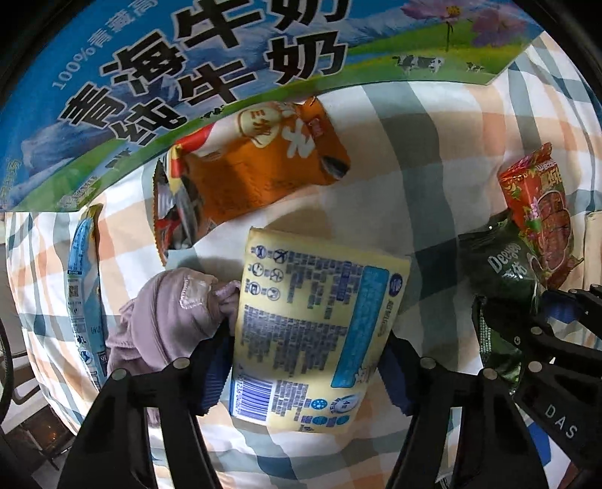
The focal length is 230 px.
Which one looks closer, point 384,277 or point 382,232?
point 384,277

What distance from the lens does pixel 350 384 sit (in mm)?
86

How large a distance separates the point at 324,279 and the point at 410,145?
84 millimetres

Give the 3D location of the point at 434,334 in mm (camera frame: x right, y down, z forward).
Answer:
(74, 45, 111)

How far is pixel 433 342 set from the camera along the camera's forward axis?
0.111m

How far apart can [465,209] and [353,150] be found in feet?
0.230

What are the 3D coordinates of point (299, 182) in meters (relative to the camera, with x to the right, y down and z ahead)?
(-0.002, -0.034, 0.104)

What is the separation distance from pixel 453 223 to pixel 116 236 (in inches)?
7.89

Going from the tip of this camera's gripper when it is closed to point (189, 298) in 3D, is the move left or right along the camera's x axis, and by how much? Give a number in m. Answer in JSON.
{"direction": "left", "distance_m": 0.051}

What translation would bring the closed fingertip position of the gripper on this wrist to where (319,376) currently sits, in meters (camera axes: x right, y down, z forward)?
(0.006, 0.015, -0.045)

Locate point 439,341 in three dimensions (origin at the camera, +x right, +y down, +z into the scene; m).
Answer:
(0.079, 0.050, 0.111)

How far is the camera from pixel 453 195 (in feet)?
0.338

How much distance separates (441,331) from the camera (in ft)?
0.364

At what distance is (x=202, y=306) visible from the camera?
0.303 feet

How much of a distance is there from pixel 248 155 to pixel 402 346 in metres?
0.107

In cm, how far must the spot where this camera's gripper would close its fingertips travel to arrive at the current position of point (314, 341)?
4.8

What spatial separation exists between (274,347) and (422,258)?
0.084 m

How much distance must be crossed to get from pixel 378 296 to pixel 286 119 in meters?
0.086

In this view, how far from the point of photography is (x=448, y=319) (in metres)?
0.110

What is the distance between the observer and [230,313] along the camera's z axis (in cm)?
9.8

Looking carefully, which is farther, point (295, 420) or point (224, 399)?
point (224, 399)

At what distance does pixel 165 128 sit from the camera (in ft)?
0.297

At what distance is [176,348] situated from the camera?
9.1 cm

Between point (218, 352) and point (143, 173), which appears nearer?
point (218, 352)

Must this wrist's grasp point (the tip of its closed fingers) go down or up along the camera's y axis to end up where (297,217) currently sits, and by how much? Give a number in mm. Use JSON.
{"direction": "up", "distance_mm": 53}
